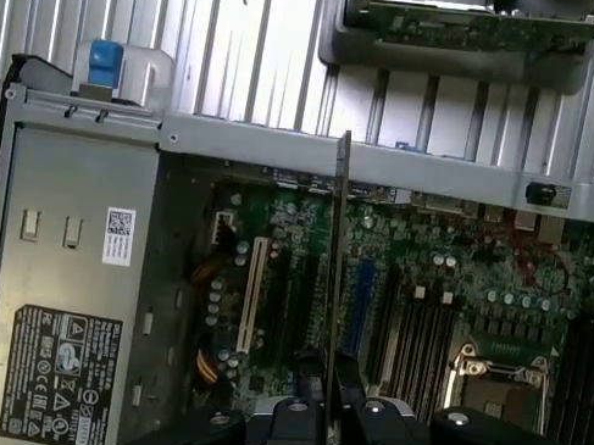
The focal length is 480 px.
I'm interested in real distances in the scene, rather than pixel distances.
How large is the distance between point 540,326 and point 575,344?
0.029 meters

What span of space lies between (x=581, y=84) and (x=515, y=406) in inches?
9.97

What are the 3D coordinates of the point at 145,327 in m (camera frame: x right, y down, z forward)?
(-0.075, 0.052, 0.236)

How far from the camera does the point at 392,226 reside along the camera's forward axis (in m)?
0.362

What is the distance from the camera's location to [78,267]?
213mm

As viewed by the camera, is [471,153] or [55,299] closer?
[55,299]

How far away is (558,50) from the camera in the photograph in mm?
330

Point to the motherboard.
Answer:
[434,287]

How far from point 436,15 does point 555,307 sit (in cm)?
23.1

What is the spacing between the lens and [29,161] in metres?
0.210

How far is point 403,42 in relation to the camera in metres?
0.352

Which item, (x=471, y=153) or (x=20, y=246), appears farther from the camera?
(x=471, y=153)

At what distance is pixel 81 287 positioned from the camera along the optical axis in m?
0.213

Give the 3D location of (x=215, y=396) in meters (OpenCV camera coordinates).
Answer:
(-0.054, 0.116, 0.315)

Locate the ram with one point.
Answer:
[339, 250]

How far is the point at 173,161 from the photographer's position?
0.234 metres

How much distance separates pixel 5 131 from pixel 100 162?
44 millimetres

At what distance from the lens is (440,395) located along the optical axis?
1.193ft
